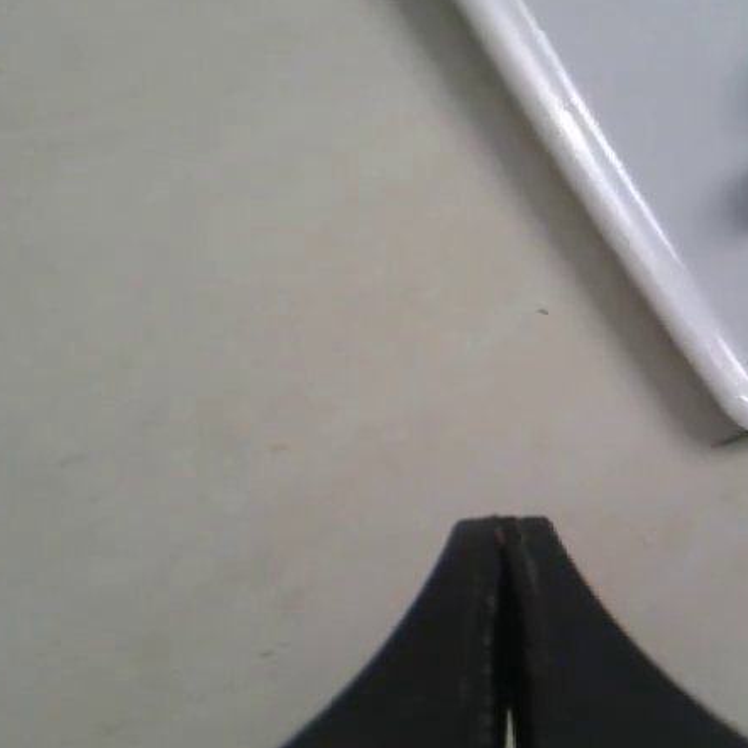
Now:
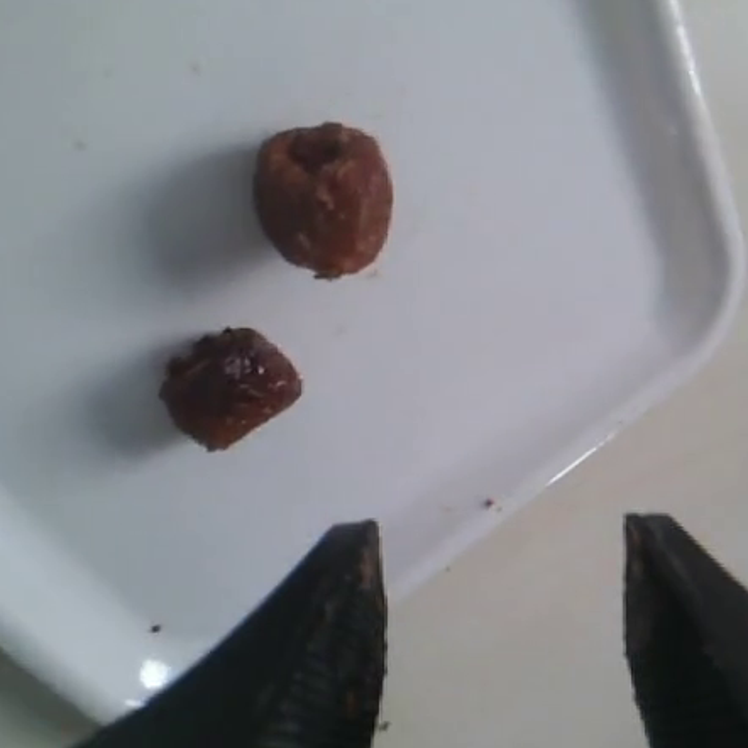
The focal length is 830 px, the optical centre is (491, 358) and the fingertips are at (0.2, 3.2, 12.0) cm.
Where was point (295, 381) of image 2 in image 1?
out of view
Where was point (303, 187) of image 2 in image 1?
out of view
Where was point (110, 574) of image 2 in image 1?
[733, 317]
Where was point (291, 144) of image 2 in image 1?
out of view
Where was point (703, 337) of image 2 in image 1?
out of view
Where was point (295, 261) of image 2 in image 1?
out of view
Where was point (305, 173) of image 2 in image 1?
out of view
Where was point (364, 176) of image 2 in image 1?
out of view
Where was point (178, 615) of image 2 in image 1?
out of view
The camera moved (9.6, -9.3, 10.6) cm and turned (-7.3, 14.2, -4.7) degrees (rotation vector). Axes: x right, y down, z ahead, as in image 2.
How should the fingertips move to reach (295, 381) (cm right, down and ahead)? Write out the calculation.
Match in image 1: out of view, so can't triangulate
Estimated depth ~ 17.1 cm
Right of the camera = (x - centre x) * depth / focal length = (295 - 491) * 17.1 / 830 = -4.0 cm
Down from the camera = (y - centre y) * depth / focal length = (381 - 358) * 17.1 / 830 = 0.5 cm
Offset = (right, down, depth) - fingertips = (-4.0, 0.5, 17.1) - (0.2, 3.2, 12.0) = (-4.2, -2.7, 5.1) cm
Between the fingers? no
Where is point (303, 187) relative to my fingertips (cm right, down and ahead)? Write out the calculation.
Match in image 1: out of view, so can't triangulate
Estimated depth ~ 15.0 cm
Right of the camera = (x - centre x) * depth / focal length = (303 - 491) * 15.0 / 830 = -3.4 cm
Down from the camera = (y - centre y) * depth / focal length = (187 - 358) * 15.0 / 830 = -3.1 cm
Offset = (right, down, depth) - fingertips = (-3.4, -3.1, 15.0) - (0.2, 3.2, 12.0) = (-3.6, -6.3, 3.0) cm
Between the fingers? no
